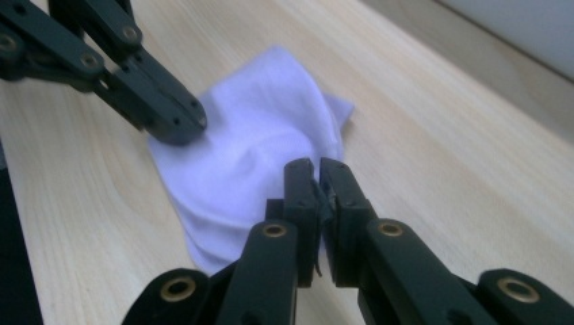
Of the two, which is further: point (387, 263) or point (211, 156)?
point (211, 156)

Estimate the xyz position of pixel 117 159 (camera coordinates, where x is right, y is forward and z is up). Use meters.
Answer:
(-0.092, 0.160, 0.002)

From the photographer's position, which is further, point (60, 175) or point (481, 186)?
point (60, 175)

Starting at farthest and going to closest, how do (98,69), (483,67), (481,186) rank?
(483,67), (481,186), (98,69)

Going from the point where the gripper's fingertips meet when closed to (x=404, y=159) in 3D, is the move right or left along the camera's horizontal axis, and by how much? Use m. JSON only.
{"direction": "right", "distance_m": 0.047}

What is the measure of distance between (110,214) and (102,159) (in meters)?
0.04

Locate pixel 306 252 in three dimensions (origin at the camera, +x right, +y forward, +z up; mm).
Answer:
(5, 73, -22)

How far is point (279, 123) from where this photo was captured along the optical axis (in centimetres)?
11.4

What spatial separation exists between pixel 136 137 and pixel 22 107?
0.09 m

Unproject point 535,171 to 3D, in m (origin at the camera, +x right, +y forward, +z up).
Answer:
(0.110, 0.129, -0.003)

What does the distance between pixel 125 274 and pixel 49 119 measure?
115mm

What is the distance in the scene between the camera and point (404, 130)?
145 mm

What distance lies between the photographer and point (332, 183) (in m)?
0.08

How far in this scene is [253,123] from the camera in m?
0.12

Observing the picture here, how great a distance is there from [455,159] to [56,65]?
0.544 feet

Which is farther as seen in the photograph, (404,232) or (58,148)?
(58,148)

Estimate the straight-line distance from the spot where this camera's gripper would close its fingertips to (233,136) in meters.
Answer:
0.04

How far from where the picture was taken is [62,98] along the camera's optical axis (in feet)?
0.61

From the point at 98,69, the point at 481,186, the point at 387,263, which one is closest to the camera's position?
the point at 387,263

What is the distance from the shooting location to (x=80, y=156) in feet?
0.54

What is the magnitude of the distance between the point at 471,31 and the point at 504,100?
0.159 feet

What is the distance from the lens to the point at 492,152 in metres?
0.14

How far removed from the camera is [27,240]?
0.14 m

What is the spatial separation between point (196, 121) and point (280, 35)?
0.09m

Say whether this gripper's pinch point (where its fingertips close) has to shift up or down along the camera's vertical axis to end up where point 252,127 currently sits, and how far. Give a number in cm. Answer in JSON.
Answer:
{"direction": "up", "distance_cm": 2.3}

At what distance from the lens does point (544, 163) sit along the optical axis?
0.13m

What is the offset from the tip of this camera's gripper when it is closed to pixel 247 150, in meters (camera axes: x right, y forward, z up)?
(-0.024, 0.001, 0.013)
